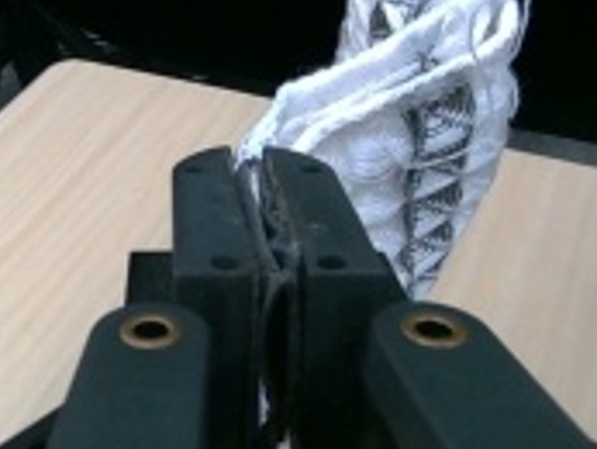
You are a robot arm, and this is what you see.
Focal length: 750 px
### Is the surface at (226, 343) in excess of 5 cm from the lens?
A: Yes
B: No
A

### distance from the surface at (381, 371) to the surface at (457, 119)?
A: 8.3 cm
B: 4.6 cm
A

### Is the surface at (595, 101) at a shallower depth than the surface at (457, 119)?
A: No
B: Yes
A

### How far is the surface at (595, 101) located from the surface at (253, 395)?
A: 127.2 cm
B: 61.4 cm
A

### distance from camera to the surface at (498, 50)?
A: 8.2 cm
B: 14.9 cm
B

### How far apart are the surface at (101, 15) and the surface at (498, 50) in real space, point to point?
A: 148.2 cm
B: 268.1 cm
A

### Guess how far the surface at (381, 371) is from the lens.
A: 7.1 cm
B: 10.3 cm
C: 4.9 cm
A

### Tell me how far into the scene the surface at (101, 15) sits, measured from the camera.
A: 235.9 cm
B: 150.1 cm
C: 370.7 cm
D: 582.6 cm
B

